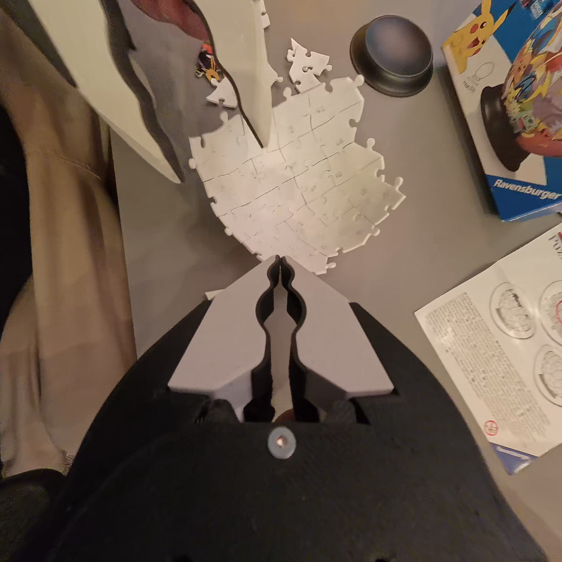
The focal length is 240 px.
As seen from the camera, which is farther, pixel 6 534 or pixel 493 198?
pixel 493 198

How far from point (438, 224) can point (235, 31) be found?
214 mm

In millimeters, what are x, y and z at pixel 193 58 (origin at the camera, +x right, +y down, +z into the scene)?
(-80, -203, 215)

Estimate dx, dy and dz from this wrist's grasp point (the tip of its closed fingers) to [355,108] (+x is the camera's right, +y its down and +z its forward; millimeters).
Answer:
(50, -103, 8)

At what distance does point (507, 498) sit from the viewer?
18.8 centimetres

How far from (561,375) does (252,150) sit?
12.77 inches

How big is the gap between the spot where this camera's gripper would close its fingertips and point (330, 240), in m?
0.044

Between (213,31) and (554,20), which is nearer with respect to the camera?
(213,31)

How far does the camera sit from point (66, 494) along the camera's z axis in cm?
4.5

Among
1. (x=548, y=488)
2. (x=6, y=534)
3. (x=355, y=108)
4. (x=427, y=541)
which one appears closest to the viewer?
(x=427, y=541)

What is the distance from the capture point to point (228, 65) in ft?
0.356

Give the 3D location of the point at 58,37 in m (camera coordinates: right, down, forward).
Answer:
(-0.092, -0.101, 0.098)

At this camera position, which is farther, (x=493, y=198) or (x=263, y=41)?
(x=493, y=198)

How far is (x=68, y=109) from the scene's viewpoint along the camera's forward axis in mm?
196

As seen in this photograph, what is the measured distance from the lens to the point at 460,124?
9.62 inches

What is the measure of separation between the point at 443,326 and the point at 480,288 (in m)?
0.052

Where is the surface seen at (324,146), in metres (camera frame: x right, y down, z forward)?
(0.032, -0.099, 0.173)

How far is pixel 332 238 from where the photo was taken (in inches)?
6.79

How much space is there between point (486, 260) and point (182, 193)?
0.925ft

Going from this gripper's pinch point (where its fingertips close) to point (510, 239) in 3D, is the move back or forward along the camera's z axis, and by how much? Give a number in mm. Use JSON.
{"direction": "forward", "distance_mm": 77}

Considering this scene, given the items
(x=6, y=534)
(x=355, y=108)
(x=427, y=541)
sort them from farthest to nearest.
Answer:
1. (x=355, y=108)
2. (x=6, y=534)
3. (x=427, y=541)

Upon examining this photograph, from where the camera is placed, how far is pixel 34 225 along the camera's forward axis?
0.167 m

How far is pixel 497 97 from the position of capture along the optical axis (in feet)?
0.679

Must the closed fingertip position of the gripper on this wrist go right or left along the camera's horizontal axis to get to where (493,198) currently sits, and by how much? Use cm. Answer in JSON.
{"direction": "right", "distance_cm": 21.1}

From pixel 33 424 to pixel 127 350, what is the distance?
0.077m

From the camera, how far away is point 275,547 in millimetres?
37

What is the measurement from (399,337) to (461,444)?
158 millimetres
